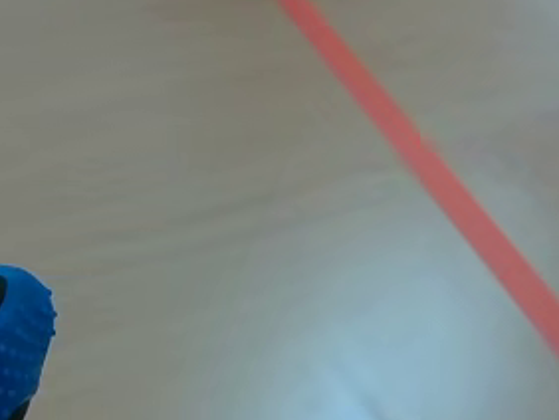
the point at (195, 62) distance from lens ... 46.4 cm
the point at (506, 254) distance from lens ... 37.2 cm
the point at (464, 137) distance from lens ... 42.7 cm
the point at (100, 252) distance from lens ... 36.7 cm
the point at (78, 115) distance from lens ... 43.0 cm
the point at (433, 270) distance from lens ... 36.4 cm
